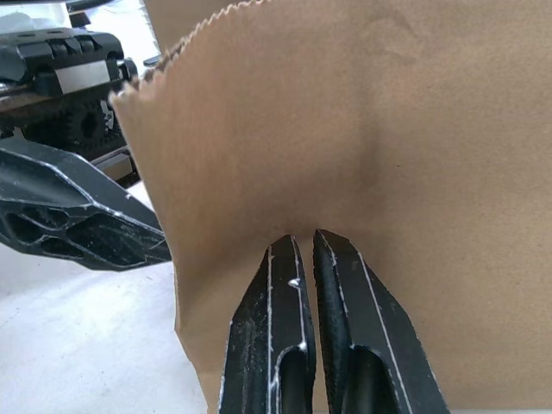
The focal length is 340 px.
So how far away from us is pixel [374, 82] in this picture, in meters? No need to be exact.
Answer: Pixel [374, 82] appears at a camera distance of 0.08 m.
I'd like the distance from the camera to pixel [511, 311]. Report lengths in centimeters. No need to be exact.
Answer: Pixel [511, 311] sits 9 cm from the camera.
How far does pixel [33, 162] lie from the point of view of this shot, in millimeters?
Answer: In camera coordinates, pixel [33, 162] has a depth of 78 mm.
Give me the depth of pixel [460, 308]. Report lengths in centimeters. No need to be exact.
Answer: The estimated depth of pixel [460, 308] from the camera is 10 cm.
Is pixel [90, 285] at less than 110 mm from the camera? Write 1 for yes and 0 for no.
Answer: 0
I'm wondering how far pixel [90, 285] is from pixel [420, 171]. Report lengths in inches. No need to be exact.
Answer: From pixel [420, 171] to pixel [90, 285] it is 7 in.
